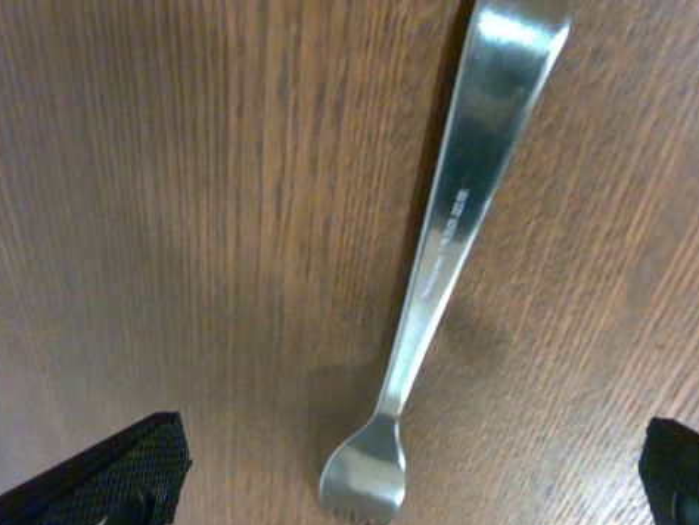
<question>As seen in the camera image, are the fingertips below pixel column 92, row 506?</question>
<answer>No.</answer>
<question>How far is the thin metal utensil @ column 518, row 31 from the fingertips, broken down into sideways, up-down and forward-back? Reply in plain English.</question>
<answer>22 millimeters to the right, 74 millimeters up and 35 millimeters forward to get there.</answer>
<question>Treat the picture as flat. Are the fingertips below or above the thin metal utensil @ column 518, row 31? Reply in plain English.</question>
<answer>In the picture, the fingertips are below the thin metal utensil @ column 518, row 31.</answer>
